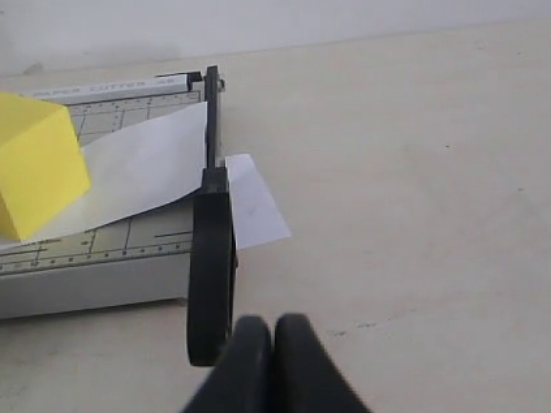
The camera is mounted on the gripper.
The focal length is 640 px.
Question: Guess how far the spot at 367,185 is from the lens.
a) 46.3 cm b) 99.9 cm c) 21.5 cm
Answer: a)

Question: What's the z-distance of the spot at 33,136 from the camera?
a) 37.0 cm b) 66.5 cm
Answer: a)

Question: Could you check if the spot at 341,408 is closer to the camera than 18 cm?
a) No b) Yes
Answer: b)

